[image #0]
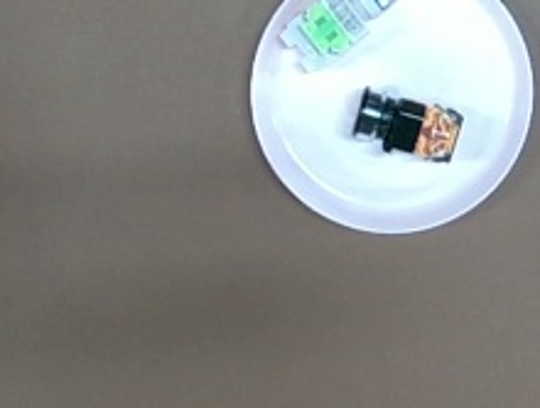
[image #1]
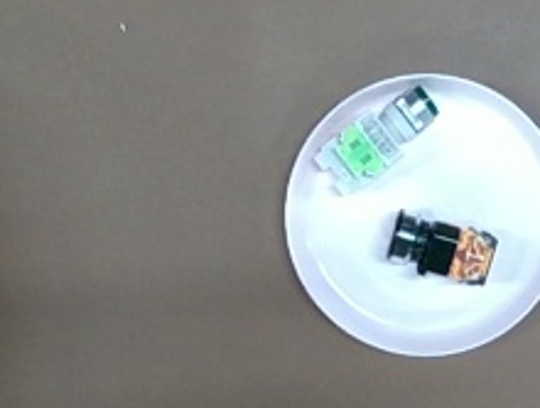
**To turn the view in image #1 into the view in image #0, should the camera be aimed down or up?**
down

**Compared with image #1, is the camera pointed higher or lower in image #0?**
lower

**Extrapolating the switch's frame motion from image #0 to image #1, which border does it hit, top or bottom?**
bottom

